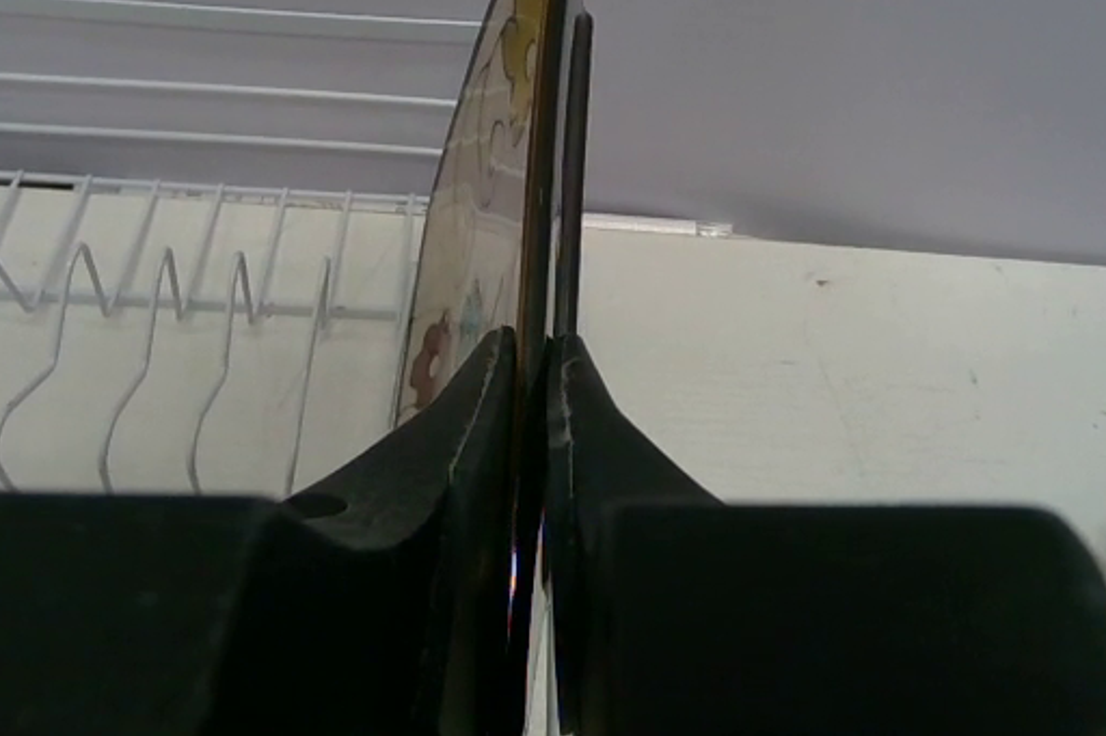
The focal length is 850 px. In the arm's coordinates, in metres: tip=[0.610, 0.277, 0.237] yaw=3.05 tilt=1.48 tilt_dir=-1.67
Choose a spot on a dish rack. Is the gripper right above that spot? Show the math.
Dish rack: at (115, 322)
Spot straight below the gripper: (533, 354)
Offset right in the image ~ -0.173 m
Offset up in the image ~ 0.108 m
Image right, in the arm's axes = (cos(yaw), sin(yaw)) = (cos(3.05), sin(3.05)) = (-0.996, 0.091)
Image up, in the arm's axes = (-sin(yaw), cos(yaw)) = (-0.091, -0.996)
Move = offset right * image right + offset up * image up = -0.173 * (-0.996, 0.091) + 0.108 * (-0.091, -0.996) = (0.162, -0.123) m
Target = tip + move = (0.610, 0.277) + (0.162, -0.123) = (0.772, 0.154) m
Distance to move = sqrt(0.162**2 + (-0.123)**2) = 0.203 m
Lined up (within 0.02 m)? 0.203 >= 0.02, so no
